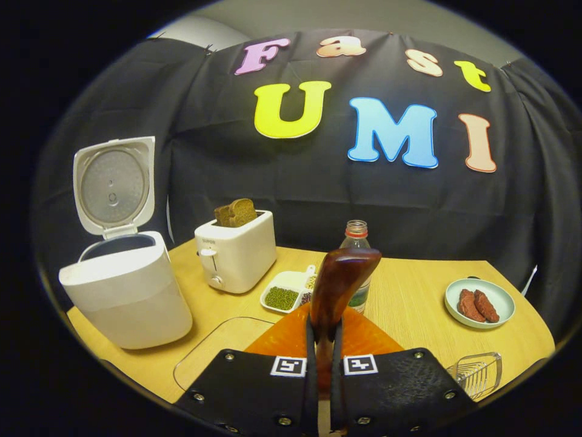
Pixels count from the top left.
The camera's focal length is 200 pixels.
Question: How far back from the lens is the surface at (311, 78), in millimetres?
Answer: 619

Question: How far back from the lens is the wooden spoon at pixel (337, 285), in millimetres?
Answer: 86

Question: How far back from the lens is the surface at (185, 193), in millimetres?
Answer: 838

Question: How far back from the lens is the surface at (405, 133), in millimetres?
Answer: 556

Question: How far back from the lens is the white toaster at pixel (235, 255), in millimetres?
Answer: 382

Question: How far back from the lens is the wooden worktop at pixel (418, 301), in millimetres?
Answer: 333

